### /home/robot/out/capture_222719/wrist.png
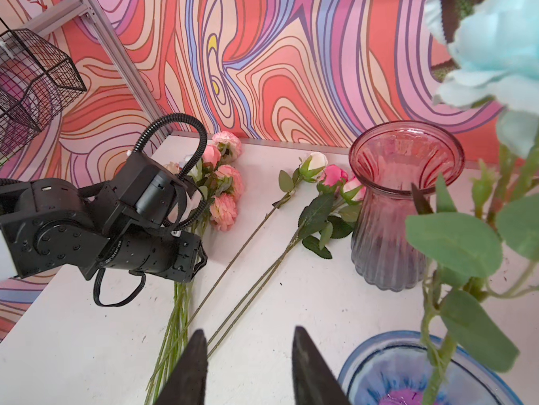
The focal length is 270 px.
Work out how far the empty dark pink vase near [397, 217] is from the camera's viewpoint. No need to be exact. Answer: about 31 cm
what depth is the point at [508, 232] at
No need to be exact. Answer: about 11 cm
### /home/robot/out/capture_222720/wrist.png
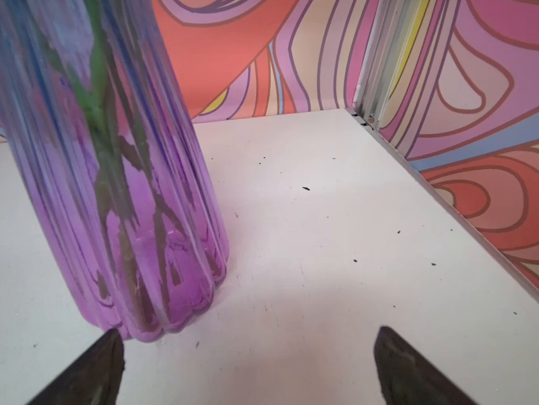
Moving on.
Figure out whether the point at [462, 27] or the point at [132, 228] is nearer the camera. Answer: the point at [132, 228]
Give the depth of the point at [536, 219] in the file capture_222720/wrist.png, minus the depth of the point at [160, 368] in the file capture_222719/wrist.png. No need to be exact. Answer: -15 cm
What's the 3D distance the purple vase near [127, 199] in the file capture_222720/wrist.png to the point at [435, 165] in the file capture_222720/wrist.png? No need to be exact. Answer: about 38 cm
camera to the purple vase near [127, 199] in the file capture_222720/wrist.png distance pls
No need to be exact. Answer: about 11 cm
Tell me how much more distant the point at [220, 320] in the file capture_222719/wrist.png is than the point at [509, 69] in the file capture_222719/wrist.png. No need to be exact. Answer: about 36 cm
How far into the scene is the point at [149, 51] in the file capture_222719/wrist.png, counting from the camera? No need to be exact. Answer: about 65 cm
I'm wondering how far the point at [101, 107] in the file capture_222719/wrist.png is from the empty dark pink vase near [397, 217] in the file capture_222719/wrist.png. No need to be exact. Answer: about 75 cm
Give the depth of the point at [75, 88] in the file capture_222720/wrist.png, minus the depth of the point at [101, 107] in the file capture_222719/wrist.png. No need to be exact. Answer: -60 cm
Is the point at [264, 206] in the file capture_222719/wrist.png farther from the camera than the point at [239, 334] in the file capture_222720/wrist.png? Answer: yes
